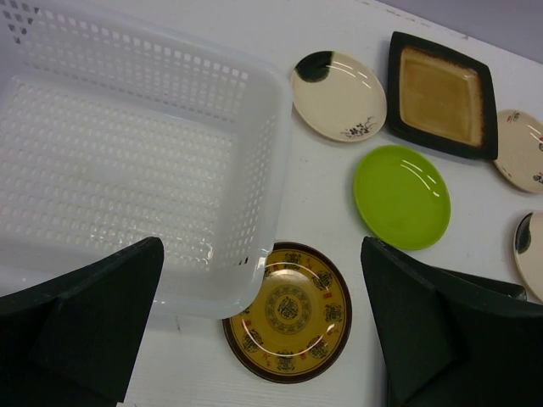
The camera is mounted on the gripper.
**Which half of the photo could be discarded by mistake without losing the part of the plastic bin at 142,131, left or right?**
right

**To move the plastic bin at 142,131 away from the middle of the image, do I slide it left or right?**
left

